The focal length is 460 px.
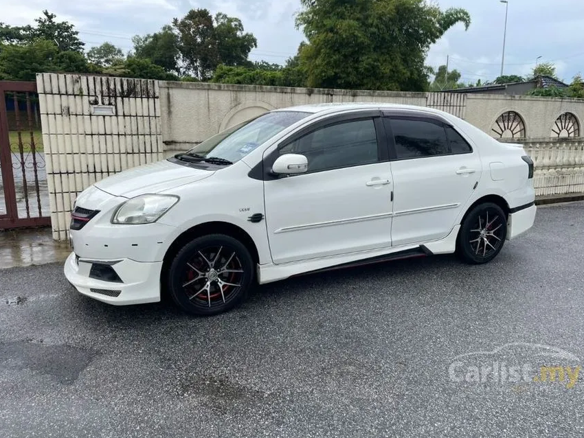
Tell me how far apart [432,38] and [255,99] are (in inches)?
617

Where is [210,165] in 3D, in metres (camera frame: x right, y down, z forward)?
(-0.72, -0.48, 4.04)

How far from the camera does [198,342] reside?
343 centimetres

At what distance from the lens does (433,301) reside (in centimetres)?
420

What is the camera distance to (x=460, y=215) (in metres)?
4.84

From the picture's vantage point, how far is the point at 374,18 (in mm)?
19324

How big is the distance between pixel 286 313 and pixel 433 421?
166cm

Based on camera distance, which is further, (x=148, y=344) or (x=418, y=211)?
(x=418, y=211)

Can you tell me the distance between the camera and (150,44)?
64693mm

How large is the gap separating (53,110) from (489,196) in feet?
17.5

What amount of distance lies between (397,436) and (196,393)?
1.22 m

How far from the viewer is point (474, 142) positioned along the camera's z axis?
4932mm

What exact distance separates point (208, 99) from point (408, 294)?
177 inches

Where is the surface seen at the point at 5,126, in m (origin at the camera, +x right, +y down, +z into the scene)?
(-3.68, -1.19, 5.84)

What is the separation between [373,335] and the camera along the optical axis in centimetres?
355

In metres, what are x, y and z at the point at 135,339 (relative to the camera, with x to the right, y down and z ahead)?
(-1.20, 0.92, 3.47)

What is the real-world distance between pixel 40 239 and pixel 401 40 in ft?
59.3

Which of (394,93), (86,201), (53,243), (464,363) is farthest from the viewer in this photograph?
(394,93)

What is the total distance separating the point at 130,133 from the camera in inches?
245

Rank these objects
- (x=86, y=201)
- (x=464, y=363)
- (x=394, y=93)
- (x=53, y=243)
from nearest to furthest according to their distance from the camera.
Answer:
(x=464, y=363) < (x=86, y=201) < (x=53, y=243) < (x=394, y=93)

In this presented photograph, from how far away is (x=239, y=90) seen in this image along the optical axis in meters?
7.30

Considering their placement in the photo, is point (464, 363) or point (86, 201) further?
point (86, 201)

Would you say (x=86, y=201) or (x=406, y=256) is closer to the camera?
(x=86, y=201)
